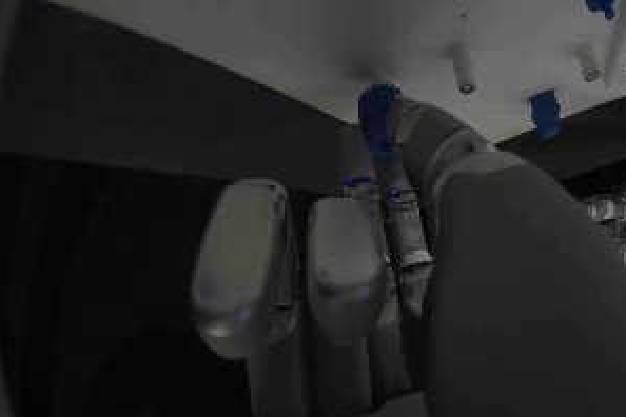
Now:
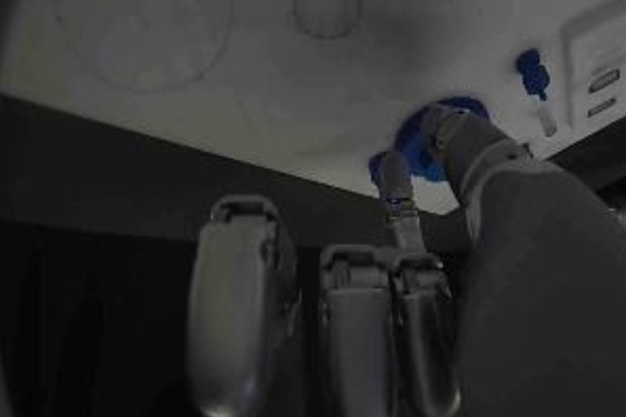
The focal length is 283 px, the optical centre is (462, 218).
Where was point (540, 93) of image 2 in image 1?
[606, 9]
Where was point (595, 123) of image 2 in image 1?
out of view
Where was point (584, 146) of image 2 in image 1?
[607, 111]
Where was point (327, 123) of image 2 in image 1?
out of view
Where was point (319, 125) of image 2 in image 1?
out of view
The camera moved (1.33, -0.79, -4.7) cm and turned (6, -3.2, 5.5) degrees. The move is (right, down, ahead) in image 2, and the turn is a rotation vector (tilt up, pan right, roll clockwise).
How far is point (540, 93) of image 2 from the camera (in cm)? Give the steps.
Same point in image 1: (606, 9)
Lens distortion: too large to triangulate
Estimated depth ≈ 14.1 cm
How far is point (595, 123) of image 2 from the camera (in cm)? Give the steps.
Same point in image 1: out of view, so can't triangulate
Estimated depth ≈ 24.6 cm
